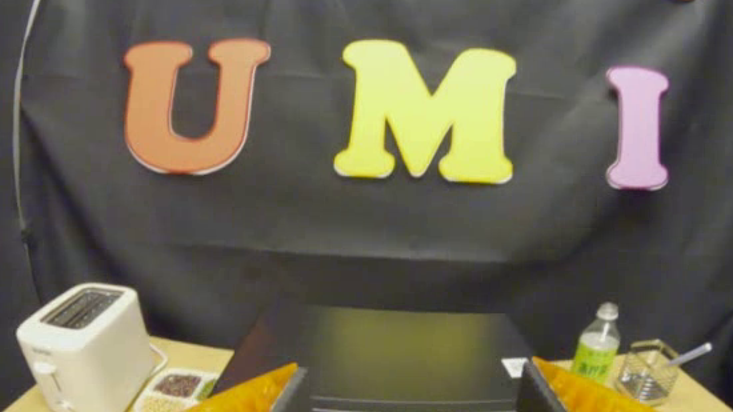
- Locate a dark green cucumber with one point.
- I can't tell, because I don't see any dark green cucumber.
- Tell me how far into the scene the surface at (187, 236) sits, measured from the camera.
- 788 mm
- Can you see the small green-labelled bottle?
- yes
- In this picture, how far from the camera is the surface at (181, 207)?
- 785 mm
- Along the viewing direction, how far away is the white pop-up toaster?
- 410 mm
